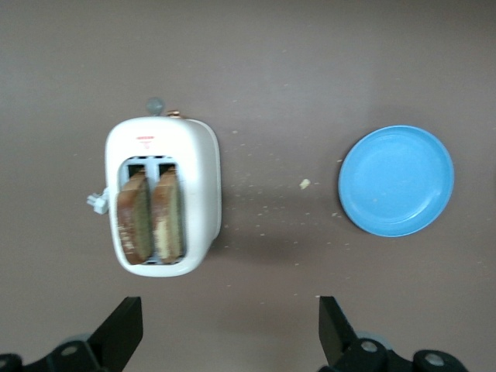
- the bread seen at (133, 198) lateral offset from jaws: 12.7 cm left
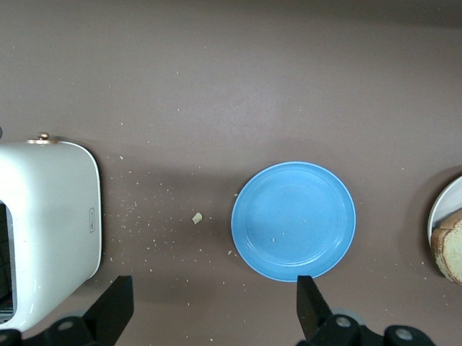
- the blue plate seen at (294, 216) lateral offset from jaws: 11.0 cm right
